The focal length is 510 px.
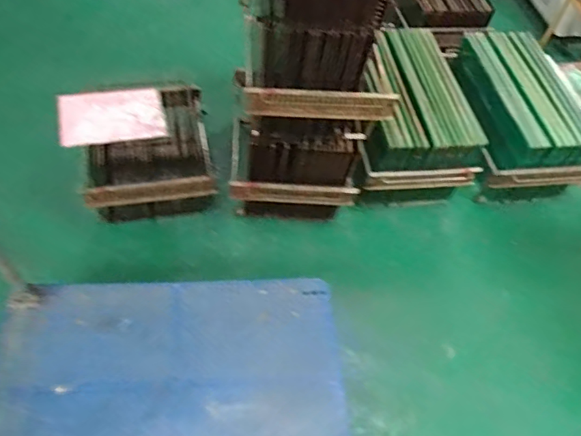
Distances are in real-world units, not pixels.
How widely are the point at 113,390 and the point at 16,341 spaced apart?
281mm

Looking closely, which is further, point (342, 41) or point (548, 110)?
point (548, 110)

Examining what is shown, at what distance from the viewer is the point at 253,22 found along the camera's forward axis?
122.8 centimetres

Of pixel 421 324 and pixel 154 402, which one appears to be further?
pixel 421 324

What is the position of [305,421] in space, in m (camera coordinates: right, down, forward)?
(0.038, 0.501, 1.268)

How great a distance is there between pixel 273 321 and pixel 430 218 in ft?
2.665

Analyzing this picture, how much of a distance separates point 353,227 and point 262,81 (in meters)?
0.662

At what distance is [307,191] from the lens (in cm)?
174.2

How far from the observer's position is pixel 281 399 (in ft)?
4.263

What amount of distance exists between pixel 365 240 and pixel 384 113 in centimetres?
52.8

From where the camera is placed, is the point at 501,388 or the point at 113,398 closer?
the point at 113,398

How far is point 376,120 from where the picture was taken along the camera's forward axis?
1.563 meters

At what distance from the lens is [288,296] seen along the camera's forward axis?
147.3 centimetres

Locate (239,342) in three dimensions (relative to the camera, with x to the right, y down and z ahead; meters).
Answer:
(-0.139, 0.337, 1.395)

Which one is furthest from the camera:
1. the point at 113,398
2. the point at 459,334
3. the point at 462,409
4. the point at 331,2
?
the point at 459,334

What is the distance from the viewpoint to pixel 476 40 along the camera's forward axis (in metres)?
2.159

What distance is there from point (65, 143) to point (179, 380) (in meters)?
0.792

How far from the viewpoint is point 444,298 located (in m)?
1.879

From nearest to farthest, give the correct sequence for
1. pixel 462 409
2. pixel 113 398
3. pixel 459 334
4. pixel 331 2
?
pixel 331 2 → pixel 113 398 → pixel 462 409 → pixel 459 334

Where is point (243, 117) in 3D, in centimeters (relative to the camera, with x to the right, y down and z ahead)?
(-14.9, -31.6, 162.2)

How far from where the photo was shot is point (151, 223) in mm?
1741

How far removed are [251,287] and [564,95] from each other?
1.408 m

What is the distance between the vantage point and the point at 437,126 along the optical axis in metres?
1.723
